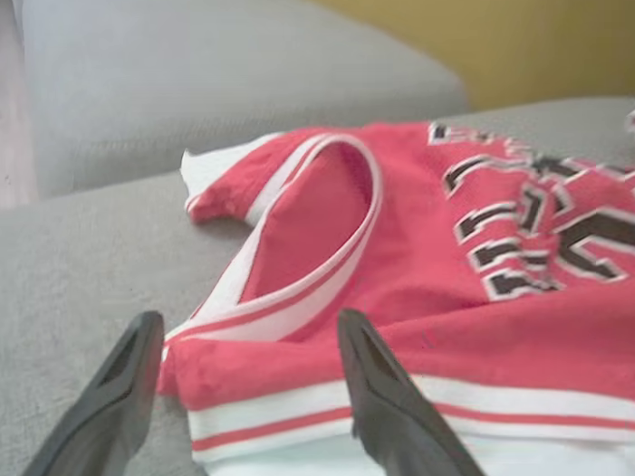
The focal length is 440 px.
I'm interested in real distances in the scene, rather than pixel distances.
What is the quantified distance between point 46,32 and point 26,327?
2.316 feet

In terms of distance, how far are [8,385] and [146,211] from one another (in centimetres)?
13.5

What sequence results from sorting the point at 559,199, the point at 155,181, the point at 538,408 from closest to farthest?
the point at 538,408 → the point at 559,199 → the point at 155,181

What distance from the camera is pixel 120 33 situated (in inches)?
24.52

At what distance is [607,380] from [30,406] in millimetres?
219

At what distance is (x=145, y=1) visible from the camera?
0.771 metres

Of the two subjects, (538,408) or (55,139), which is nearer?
(538,408)

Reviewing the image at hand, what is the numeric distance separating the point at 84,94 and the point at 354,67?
1.078ft

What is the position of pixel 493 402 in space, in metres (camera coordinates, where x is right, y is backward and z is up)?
(0.063, -0.165, -0.060)

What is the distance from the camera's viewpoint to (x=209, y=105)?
488 mm

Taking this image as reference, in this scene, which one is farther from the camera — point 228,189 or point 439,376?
point 228,189

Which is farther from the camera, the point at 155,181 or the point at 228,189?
the point at 155,181

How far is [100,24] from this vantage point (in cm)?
66.0

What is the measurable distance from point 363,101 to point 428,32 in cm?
30.0

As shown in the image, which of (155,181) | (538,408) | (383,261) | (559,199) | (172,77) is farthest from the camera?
(172,77)

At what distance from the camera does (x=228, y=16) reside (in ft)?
2.311

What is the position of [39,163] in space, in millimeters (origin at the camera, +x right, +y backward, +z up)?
(-322, -484, 90)

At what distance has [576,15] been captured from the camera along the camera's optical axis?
2.079 ft

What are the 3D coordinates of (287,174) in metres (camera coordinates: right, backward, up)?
(-0.014, -0.210, 0.029)

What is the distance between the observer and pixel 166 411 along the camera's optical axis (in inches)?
5.91

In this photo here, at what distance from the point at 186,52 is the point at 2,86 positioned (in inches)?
48.08

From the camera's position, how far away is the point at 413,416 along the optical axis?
74 millimetres

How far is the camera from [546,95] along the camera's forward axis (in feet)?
2.264
